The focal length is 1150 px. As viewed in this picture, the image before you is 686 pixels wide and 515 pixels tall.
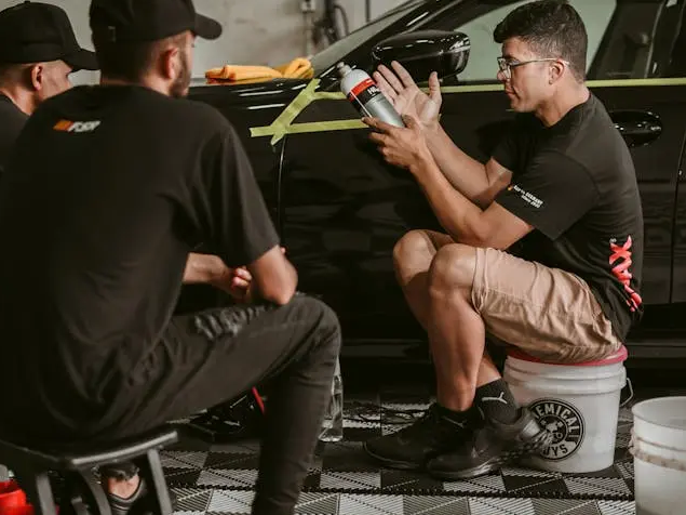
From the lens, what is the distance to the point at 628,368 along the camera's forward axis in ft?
12.1

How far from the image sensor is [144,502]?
2.16 metres

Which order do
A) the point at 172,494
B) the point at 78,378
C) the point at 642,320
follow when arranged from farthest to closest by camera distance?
the point at 642,320 > the point at 172,494 > the point at 78,378

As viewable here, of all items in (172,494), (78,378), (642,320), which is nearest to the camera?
(78,378)

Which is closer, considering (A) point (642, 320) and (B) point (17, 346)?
(B) point (17, 346)

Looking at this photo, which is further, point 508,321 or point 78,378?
point 508,321

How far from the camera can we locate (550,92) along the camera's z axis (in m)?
3.05

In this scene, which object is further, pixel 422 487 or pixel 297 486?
pixel 422 487

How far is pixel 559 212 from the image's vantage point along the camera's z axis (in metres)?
2.91

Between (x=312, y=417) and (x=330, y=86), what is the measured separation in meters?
1.39

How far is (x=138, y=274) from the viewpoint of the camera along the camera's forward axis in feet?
6.29

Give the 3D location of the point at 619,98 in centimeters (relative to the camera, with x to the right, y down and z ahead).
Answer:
(80, -46, 337)

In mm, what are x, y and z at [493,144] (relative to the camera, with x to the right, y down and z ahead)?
(427, -322, 3310)

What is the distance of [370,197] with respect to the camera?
3334mm

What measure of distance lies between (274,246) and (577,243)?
4.16 ft

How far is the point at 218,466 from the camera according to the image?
3045 mm

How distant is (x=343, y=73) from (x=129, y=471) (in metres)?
1.29

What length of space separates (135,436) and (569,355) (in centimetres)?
137

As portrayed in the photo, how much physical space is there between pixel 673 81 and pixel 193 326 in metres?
1.93

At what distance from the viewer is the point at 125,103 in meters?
1.93

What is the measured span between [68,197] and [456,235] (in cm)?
138

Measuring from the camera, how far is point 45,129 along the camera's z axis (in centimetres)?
198

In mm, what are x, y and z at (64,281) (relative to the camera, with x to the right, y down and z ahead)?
(-460, 40, 1876)
